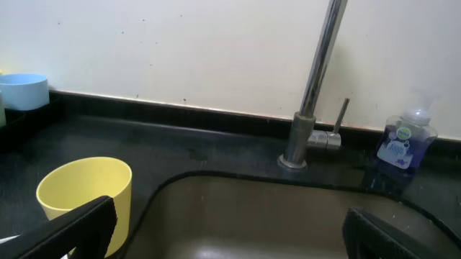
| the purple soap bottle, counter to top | 117 mm |
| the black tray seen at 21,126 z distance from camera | 395 mm |
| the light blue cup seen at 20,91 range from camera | 415 mm |
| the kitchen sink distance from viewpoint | 422 mm |
